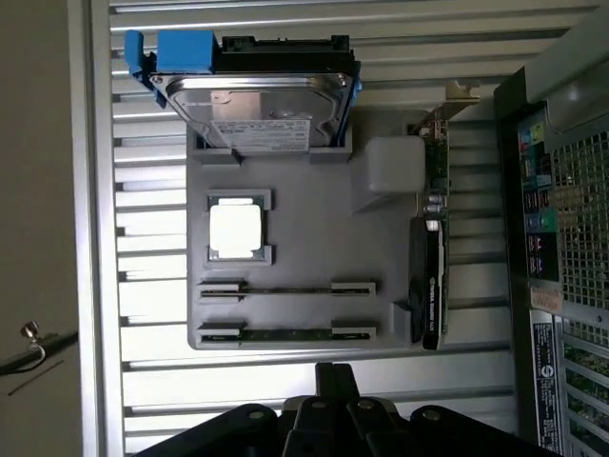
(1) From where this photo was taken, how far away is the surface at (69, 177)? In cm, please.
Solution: 121.5 centimeters
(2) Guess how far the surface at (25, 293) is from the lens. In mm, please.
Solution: 1216 millimeters
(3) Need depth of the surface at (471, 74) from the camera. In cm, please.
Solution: 33.7 centimeters
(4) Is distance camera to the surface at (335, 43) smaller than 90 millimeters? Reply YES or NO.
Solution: NO
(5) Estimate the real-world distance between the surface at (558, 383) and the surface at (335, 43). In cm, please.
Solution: 32.3 centimeters
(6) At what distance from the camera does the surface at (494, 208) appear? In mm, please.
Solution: 334 millimeters
